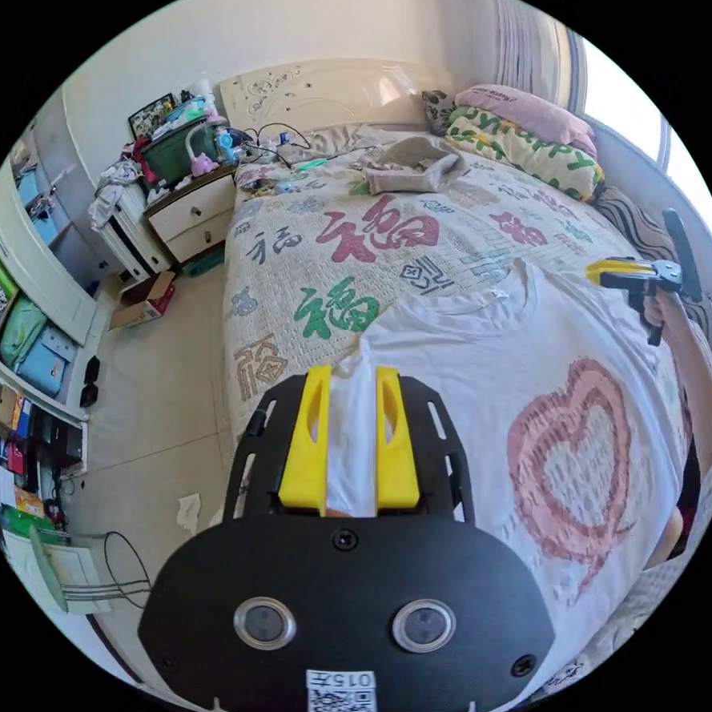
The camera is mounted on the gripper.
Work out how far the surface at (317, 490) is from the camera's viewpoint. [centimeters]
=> 6.2 cm
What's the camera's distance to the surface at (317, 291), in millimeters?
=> 318 mm
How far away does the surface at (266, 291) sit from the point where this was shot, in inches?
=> 13.2 in
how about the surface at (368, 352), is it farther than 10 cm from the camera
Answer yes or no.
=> yes
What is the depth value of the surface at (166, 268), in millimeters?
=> 1043 mm
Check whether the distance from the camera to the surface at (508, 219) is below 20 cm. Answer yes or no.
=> no
